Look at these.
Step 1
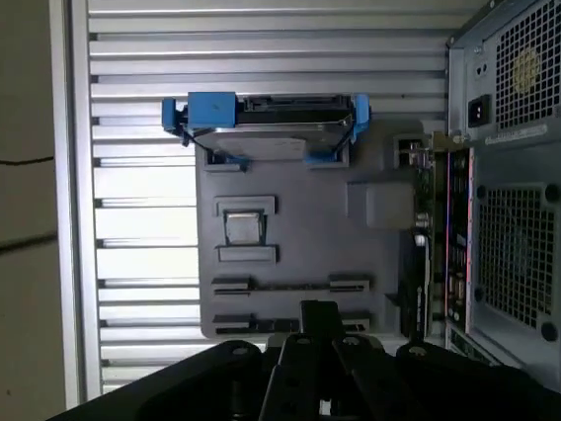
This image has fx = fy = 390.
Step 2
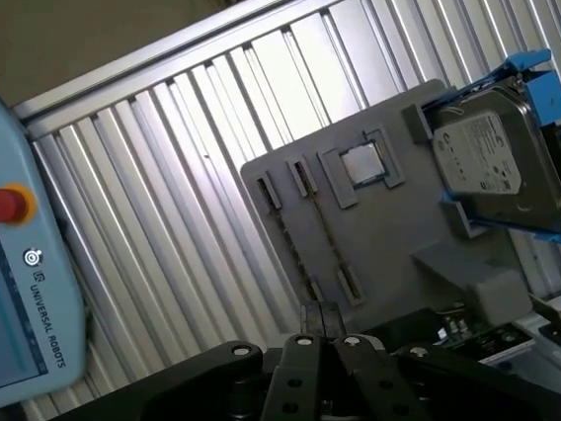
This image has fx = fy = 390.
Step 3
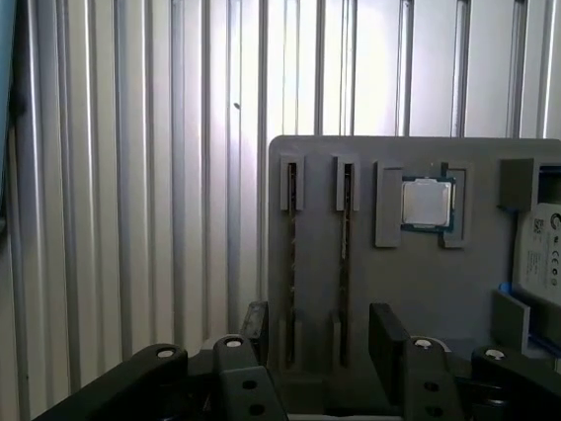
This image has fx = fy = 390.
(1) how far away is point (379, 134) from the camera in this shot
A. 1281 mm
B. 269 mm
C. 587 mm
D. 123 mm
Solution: B
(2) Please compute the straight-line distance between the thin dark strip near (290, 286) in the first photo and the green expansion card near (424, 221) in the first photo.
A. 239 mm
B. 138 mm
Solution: B
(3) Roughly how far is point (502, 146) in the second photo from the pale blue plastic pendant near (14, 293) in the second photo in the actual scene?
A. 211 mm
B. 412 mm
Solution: B
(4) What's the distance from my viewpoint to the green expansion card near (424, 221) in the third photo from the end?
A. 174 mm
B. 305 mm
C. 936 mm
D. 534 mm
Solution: B
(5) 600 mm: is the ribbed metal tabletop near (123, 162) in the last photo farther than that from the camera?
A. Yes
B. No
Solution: B
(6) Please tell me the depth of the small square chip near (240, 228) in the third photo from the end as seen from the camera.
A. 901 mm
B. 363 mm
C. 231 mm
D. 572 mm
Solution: B
